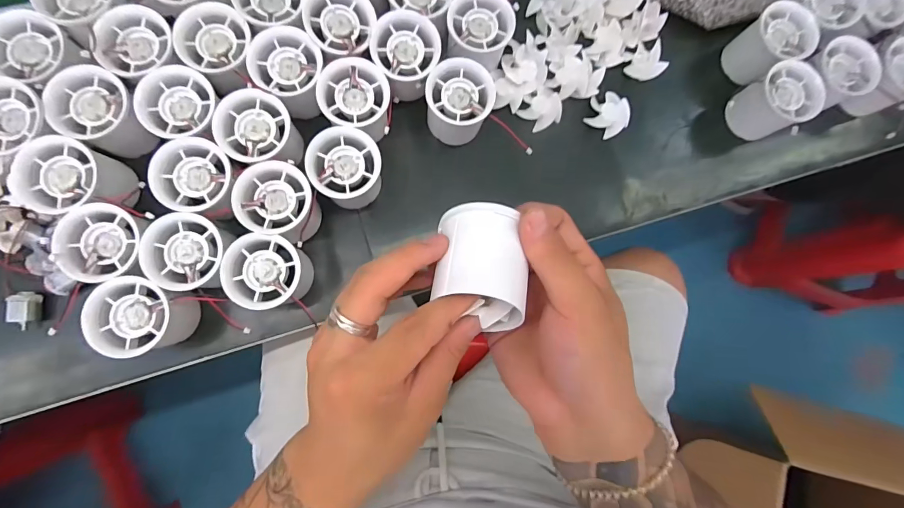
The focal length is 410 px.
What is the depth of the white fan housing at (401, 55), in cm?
35.2
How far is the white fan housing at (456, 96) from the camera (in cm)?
35.7
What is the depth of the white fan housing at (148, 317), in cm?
31.5
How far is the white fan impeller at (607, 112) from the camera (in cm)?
39.6
